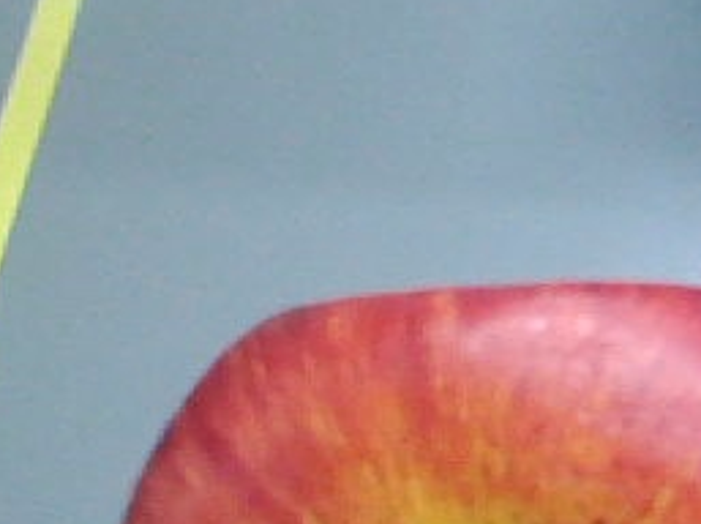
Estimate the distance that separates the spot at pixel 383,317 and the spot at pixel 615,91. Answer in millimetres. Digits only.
1480
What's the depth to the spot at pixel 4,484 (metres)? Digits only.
1.420
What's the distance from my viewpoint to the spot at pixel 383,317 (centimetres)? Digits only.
11.6
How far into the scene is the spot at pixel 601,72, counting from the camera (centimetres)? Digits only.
157.2
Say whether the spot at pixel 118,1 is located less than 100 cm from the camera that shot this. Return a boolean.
false
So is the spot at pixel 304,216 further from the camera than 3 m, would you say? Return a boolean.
false
